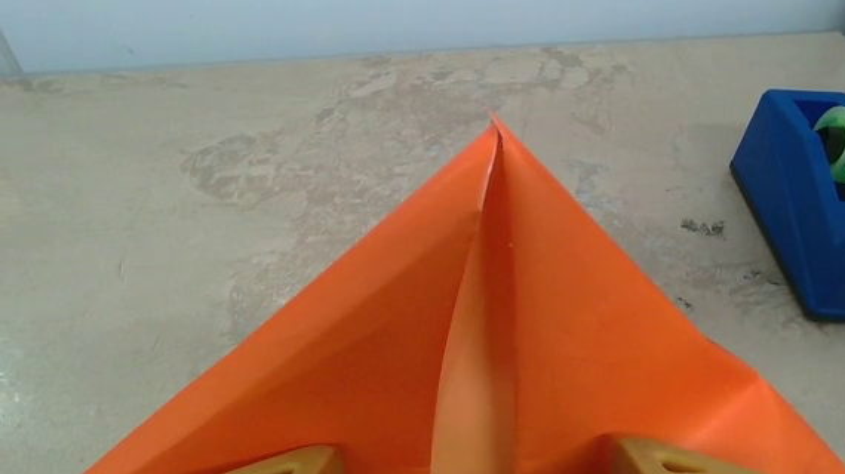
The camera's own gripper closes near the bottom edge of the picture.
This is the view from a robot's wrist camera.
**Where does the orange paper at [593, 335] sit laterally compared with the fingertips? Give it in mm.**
It comes to 18 mm to the right.

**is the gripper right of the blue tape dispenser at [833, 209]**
no

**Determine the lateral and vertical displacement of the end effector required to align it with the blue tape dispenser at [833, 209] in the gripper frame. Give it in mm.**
Move 204 mm to the right and 46 mm down.

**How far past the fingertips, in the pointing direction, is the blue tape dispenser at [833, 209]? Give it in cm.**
23.5 cm or so.

